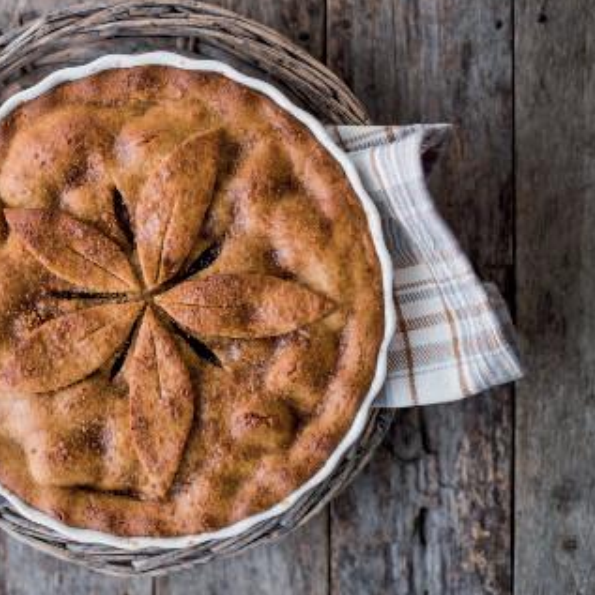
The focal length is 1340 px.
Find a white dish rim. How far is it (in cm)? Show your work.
Position in the image: (355, 186)
Edges: (119, 55), (205, 539)
Apparent size = √((205 − 119)² + (539 − 55)²) = 492 px
Real size ≈ 28.2 cm
Distance from the camera = focal length × real size ÷ apparent size = 1340 × 28.2 ÷ 492 = 76.8 cm
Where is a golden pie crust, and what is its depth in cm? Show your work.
Position in the image: (151, 303)
Edges: (132, 70), (169, 535)
Apparent size = √((169 − 132)² + (535 − 70)²) = 466 px
Real size ≈ 26.3 cm
Distance from the camera = focal length × real size ÷ apparent size = 1340 × 26.3 ÷ 466 = 75.6 cm
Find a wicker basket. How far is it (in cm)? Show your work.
Position in the image: (107, 38)
Edges: (107, 4), (214, 556)
Apparent size = √((214 − 107)² + (556 − 4)²) = 562 px
Real size ≈ 35.1 cm
Distance from the camera = focal length × real size ÷ apparent size = 1340 × 35.1 ÷ 562 = 83.7 cm
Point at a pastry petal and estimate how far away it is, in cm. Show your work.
Position in the image: (158, 404)
Edges: (149, 310), (160, 496)
Apparent size = √((160 − 149)² + (496 − 310)²) = 186 px
Real size ≈ 10.4 cm
Distance from the camera = focal length × real size ÷ apparent size = 1340 × 10.4 ÷ 186 = 74.9 cm
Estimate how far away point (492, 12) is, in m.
0.904
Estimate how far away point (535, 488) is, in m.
0.906
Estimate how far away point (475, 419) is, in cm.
90.7
